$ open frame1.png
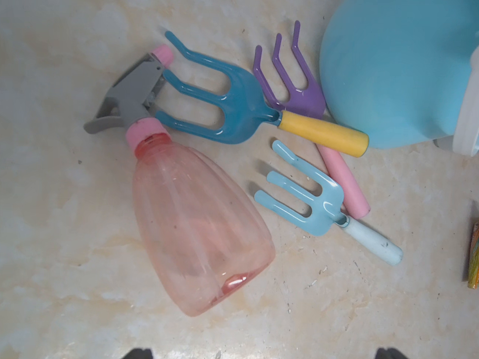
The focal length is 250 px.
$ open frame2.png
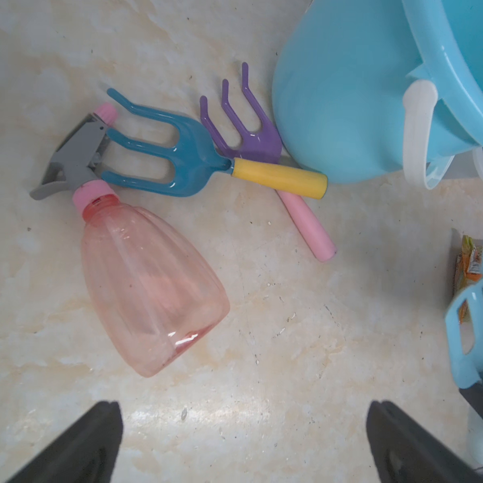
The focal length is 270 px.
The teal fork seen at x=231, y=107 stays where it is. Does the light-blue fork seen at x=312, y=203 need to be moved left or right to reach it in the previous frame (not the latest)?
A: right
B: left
B

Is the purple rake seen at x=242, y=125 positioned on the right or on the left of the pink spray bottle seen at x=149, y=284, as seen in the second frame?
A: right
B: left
A

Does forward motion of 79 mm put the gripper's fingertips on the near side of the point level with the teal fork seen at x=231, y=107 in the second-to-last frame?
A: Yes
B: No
A

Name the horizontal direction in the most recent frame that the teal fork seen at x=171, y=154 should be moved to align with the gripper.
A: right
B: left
A

